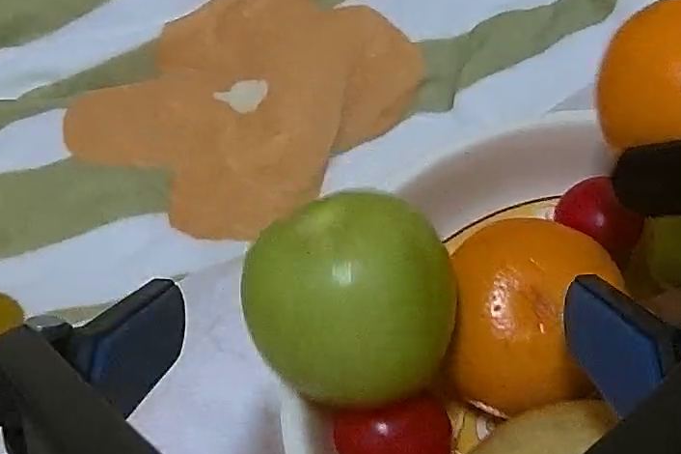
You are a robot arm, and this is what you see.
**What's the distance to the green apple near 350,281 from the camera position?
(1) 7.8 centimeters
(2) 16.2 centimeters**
2

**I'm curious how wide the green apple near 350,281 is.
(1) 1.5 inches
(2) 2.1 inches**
2

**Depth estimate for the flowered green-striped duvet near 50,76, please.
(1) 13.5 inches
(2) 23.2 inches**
2

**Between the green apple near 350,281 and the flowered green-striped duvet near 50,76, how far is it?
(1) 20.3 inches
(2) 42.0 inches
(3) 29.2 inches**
1

